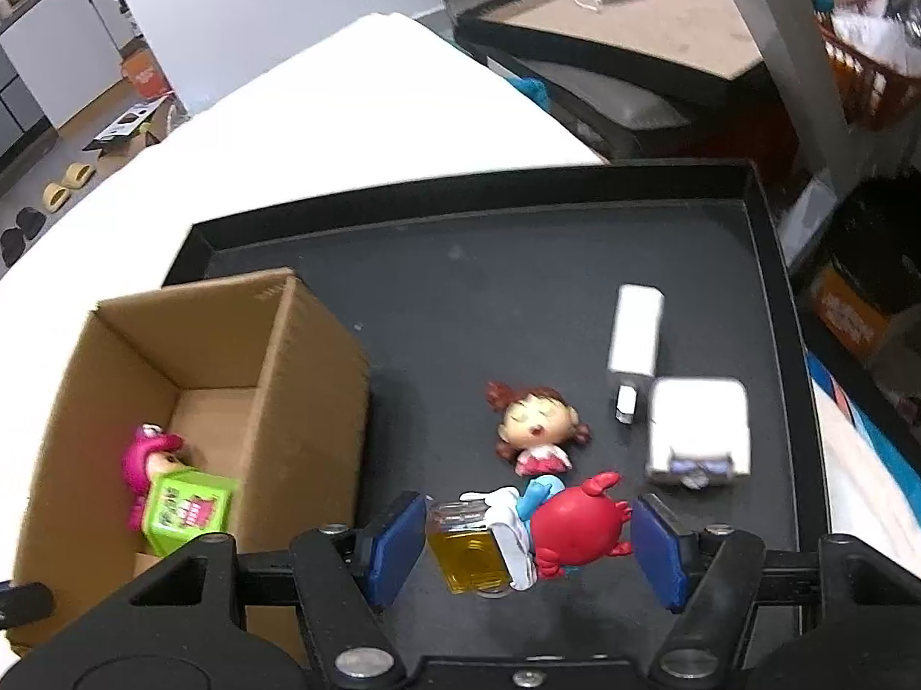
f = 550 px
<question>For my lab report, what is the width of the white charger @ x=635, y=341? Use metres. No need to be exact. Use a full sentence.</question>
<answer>A gripper closing on the white charger @ x=635, y=341 needs an opening of about 0.02 metres.</answer>
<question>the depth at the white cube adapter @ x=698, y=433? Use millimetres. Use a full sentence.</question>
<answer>Relative to the camera, the white cube adapter @ x=698, y=433 sits at a depth of 213 millimetres.</answer>
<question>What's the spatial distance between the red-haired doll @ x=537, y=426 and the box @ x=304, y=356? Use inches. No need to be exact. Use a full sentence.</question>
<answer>The distance of the red-haired doll @ x=537, y=426 from the box @ x=304, y=356 is about 4 inches.</answer>
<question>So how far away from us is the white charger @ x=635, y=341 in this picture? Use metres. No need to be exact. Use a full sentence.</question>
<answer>The white charger @ x=635, y=341 is at a depth of 0.25 metres.</answer>
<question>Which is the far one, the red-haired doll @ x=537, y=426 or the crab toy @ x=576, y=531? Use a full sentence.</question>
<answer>In this photo, of the red-haired doll @ x=537, y=426 and the crab toy @ x=576, y=531, the more distant one is the red-haired doll.</answer>
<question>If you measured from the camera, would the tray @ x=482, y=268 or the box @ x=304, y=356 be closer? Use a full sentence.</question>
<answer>Of the box @ x=304, y=356 and the tray @ x=482, y=268, the one nearer the lens is the box.</answer>
